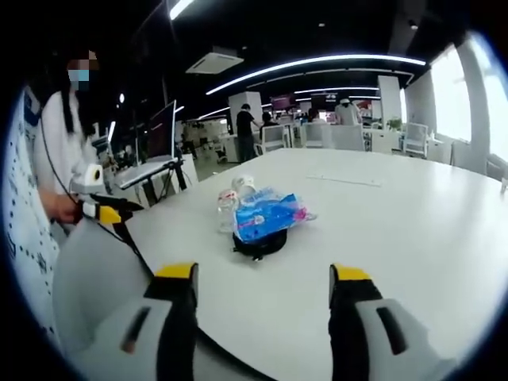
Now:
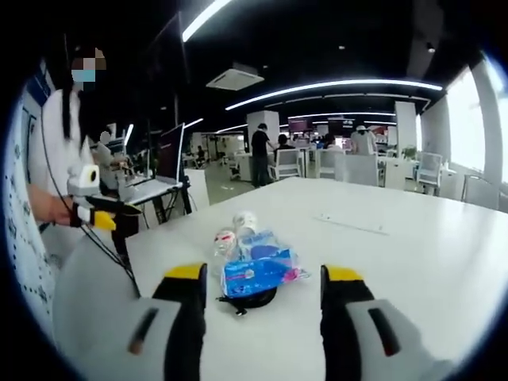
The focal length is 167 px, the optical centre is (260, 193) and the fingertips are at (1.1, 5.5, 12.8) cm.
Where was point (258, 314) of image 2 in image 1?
[271, 259]
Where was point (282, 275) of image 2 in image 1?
[291, 216]
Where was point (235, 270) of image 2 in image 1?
[246, 216]
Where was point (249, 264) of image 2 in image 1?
[258, 210]
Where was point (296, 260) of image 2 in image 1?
[302, 204]
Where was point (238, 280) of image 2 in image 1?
[249, 226]
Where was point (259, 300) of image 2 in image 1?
[272, 245]
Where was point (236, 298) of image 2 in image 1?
[250, 245]
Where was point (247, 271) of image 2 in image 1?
[256, 217]
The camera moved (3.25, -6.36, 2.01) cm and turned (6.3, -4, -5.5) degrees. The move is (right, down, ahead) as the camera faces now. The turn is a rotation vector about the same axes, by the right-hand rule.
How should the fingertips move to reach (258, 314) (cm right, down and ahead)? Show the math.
Match in image 1: (271, 259)
Lens distortion: too large to triangulate
Depth ≈ 23.3 cm
Right of the camera ≈ -0.5 cm
Down from the camera ≈ 21.0 cm
Offset = (right, down, depth) - fingertips = (-0.5, 21.0, 23.3) - (1.1, 5.5, 12.8) = (-1.6, 15.5, 10.5) cm
Between the fingers? no
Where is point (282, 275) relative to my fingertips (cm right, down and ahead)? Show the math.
Match in image 1: (291, 216)
Lens distortion: too large to triangulate
Depth ≈ 26.4 cm
Right of the camera ≈ 3.7 cm
Down from the camera ≈ 14.4 cm
Offset = (right, down, depth) - fingertips = (3.7, 14.4, 26.4) - (1.1, 5.5, 12.8) = (2.6, 8.9, 13.6) cm
Between the fingers? no
